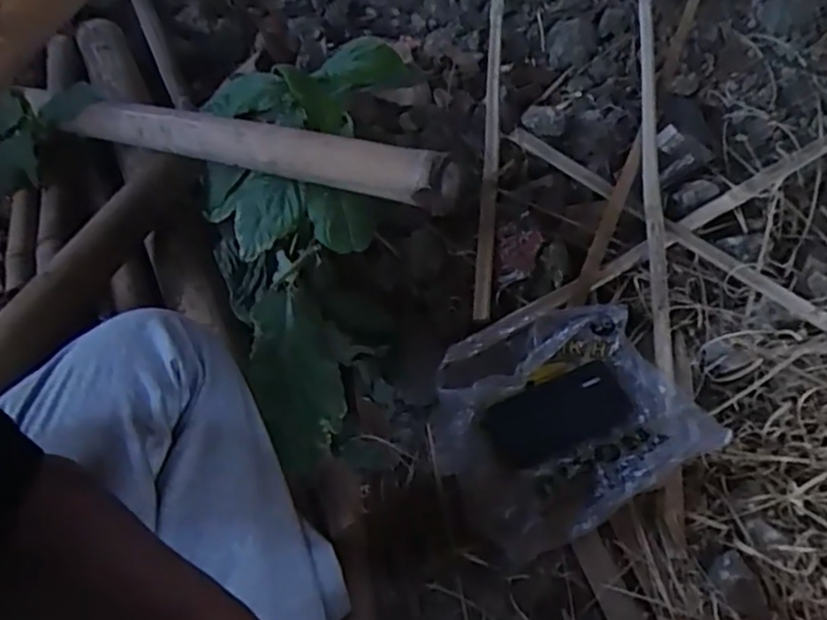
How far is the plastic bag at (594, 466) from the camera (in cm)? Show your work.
Edges: (469, 519), (674, 386)
Real size ≈ 28.2 cm
Size in the image = sqrt((674 - 469)^2 + (519 - 386)^2) = 244 px
Focal length ≈ 670 px
Depth = focal length * real size / size in the image = 670 * 28.2 / 244 = 77.4 cm
